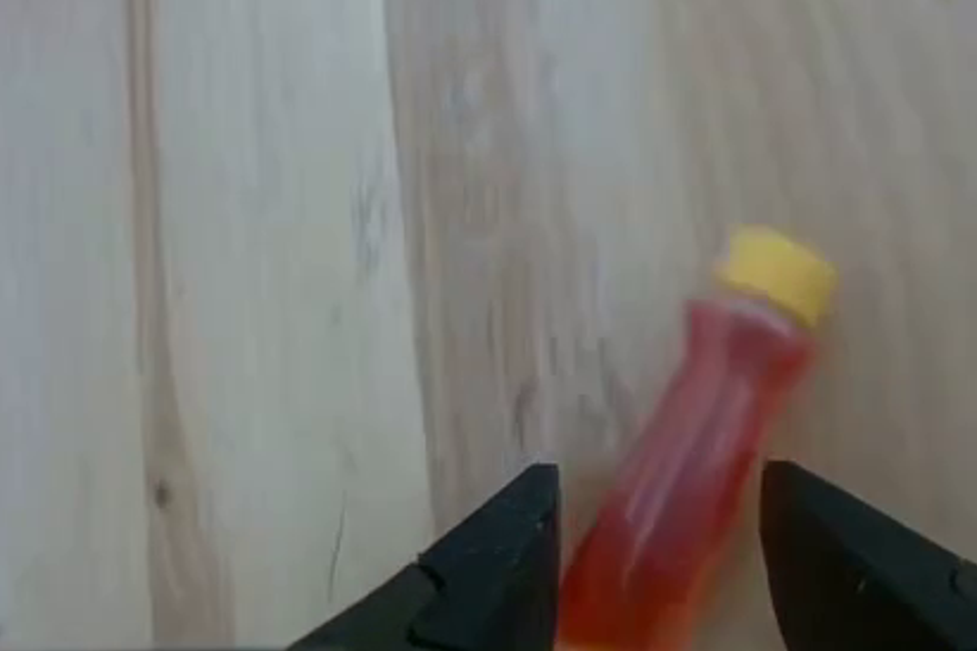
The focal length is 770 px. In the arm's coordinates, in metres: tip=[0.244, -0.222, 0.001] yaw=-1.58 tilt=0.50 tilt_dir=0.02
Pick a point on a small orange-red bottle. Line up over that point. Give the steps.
Small orange-red bottle: at (702, 433)
Where the gripper would land: (654, 488)
Error right in the image ≈ 0.007 m
Error up in the image ≈ 0.007 m
Image right, in the arm's axes = (cos(yaw), sin(yaw)) = (cos(-1.58), sin(-1.58)) = (-0.009, -1.000)
Image up, in the arm's axes = (-sin(yaw), cos(yaw)) = (1.000, -0.009)
Move = error right × image right + error up × image up = 0.007 × (-0.009, -1.000) + 0.007 × (1.000, -0.009) = (0.007, -0.007) m
Target = tip + move = (0.244, -0.222) + (0.007, -0.007) = (0.251, -0.229) m
Distance to move = √(0.007² + (-0.007)²) = 0.010 m
Lined up to begin with (within 0.02 m)? 0.010 < 0.02, so yes
